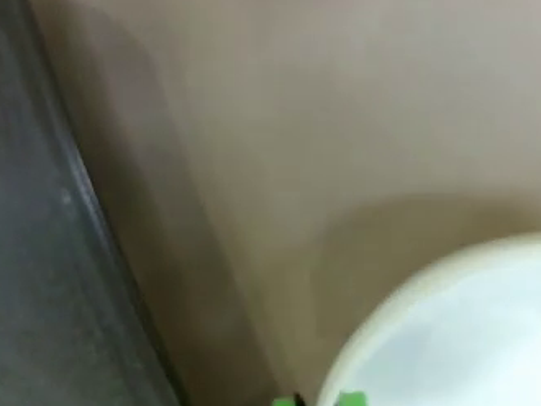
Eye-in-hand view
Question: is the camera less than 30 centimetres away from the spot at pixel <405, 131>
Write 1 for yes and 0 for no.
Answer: 1

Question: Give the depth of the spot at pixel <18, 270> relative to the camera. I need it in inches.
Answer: 6.5 inches.

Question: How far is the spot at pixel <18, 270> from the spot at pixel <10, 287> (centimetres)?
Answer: 0.6 centimetres.

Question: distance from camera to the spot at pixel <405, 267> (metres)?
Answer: 0.164 metres.

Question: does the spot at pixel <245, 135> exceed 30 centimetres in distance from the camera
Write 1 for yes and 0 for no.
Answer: 0

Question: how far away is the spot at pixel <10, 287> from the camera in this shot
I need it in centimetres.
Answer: 16.6 centimetres.

